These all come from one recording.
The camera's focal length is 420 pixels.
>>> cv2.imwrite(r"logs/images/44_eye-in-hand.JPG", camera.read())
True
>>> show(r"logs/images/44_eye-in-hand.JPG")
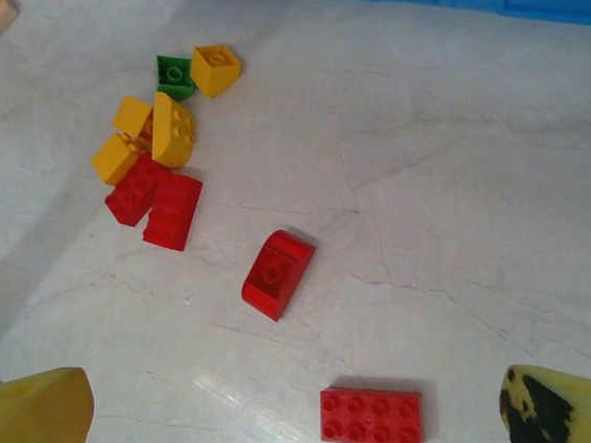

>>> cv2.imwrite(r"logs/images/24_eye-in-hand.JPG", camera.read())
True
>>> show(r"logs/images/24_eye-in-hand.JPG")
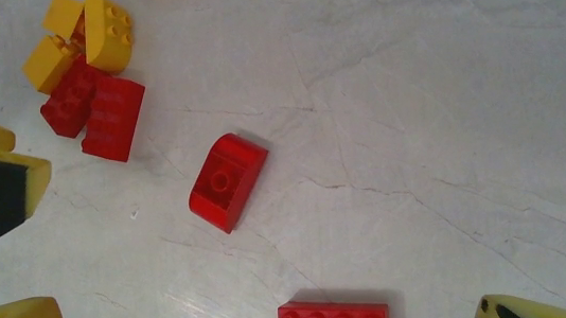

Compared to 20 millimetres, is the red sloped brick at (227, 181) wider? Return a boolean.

true

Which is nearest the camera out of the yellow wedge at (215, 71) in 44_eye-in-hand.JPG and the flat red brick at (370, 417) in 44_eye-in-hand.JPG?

flat red brick

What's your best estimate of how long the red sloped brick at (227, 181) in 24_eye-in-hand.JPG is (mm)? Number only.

60

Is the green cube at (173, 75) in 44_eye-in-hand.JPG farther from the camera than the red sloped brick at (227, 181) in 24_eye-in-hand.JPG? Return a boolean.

true

